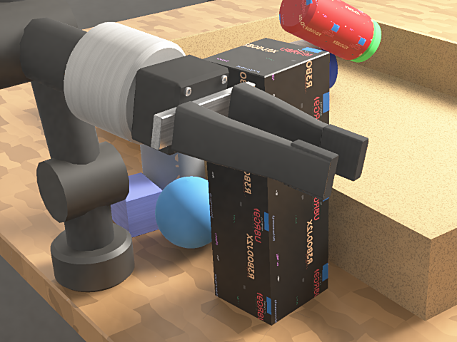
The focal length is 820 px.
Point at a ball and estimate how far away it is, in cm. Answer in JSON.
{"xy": [185, 212], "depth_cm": 73.0}
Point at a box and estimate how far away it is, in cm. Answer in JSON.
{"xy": [265, 212], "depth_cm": 61.1}
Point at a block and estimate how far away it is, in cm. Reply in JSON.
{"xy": [138, 206], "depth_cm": 78.3}
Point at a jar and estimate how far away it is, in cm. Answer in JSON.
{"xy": [332, 27], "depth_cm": 100.4}
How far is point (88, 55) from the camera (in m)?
0.475
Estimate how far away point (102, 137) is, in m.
1.023
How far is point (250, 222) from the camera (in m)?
0.629
